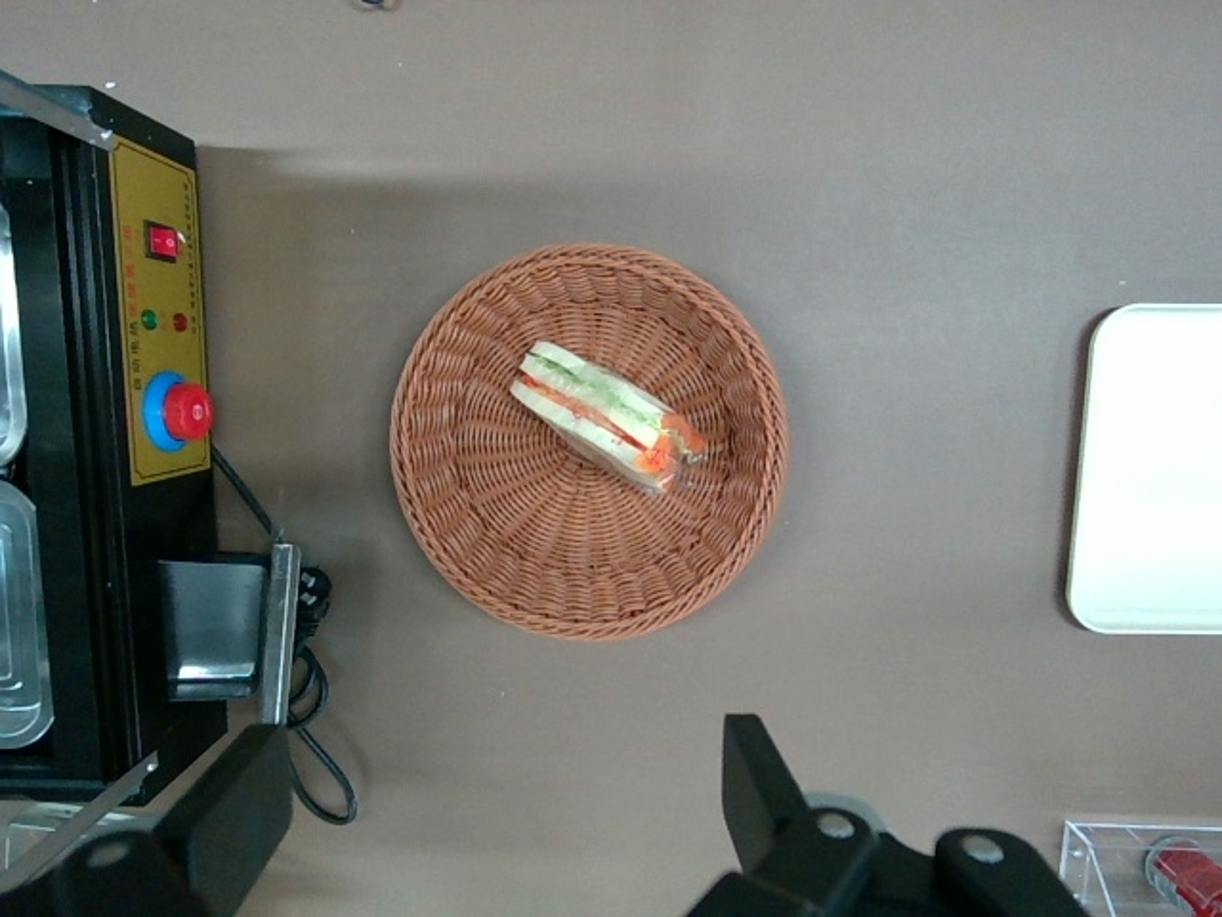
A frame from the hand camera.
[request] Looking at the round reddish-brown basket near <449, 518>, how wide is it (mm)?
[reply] 292
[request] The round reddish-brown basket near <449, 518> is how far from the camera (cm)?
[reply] 57.8
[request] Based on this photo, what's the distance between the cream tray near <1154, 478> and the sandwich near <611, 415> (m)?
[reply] 0.451
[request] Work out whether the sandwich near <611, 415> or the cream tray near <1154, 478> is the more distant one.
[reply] cream tray
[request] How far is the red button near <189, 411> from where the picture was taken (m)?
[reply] 0.527
